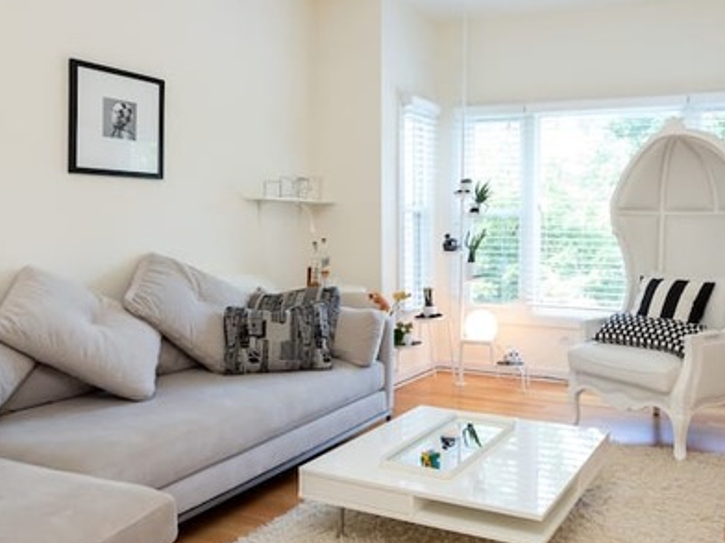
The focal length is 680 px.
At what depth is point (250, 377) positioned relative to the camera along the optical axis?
10.6ft

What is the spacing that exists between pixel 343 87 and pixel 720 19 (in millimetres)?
2632

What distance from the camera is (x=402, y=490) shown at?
7.47ft

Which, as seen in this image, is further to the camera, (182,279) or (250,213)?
(250,213)

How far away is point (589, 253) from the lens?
4878 mm

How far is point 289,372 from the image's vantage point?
3.38m

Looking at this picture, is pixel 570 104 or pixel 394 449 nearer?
pixel 394 449

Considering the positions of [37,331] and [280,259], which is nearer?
[37,331]

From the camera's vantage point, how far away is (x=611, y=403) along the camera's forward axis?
3.44 meters

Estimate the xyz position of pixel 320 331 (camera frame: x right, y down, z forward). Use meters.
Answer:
(-0.19, 0.30, 3.46)

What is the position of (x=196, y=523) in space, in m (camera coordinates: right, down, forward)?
(-0.63, 0.99, 2.81)

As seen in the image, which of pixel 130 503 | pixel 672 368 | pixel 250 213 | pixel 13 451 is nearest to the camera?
pixel 130 503

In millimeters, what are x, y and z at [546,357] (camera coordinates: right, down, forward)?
(1411, 657, 5055)

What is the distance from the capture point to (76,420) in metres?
2.60

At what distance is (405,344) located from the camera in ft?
15.1

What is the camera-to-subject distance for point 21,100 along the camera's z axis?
3177 millimetres

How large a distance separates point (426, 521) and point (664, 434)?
1.99 meters

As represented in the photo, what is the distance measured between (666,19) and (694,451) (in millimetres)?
3025

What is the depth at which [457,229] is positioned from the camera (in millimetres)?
5334

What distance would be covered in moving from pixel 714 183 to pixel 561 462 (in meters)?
2.26

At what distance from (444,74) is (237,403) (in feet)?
11.5

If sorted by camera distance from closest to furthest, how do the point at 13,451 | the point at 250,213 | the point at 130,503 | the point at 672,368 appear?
the point at 130,503 < the point at 13,451 < the point at 672,368 < the point at 250,213

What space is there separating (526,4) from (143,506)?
4255mm
